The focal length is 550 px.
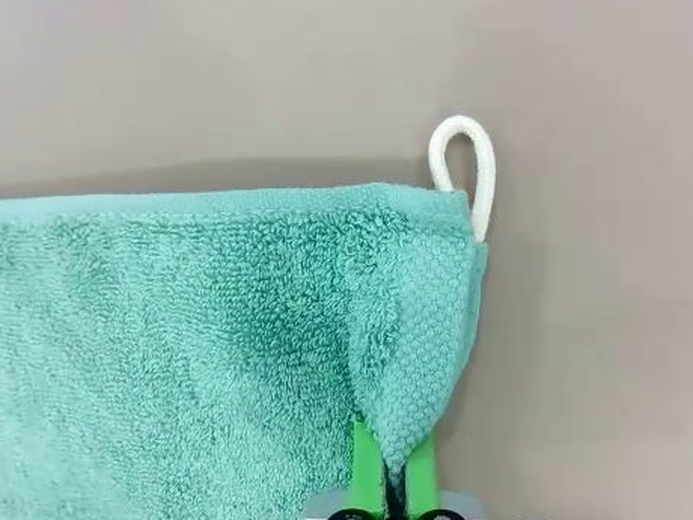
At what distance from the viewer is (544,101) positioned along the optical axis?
0.141 m

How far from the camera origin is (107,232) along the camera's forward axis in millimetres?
154

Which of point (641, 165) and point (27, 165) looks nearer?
point (641, 165)

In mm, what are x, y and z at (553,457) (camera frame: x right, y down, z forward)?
(64, 60, 152)

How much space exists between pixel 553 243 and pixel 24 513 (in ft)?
0.678

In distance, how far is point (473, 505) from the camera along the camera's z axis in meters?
0.105

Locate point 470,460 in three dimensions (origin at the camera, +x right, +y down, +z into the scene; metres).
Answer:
(0.038, 0.061, 0.155)

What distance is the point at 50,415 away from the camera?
158 millimetres

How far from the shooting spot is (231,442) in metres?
0.148

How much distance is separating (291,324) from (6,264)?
10.4 cm

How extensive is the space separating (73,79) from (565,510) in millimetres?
214

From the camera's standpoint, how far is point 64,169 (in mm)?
162

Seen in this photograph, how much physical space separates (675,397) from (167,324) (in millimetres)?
155

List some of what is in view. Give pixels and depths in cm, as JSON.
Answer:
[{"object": "towel", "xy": [154, 327], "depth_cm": 14.8}]

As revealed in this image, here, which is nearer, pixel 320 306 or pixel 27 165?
pixel 320 306

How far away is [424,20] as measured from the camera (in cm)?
14.3

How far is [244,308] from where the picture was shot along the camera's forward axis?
0.468 ft
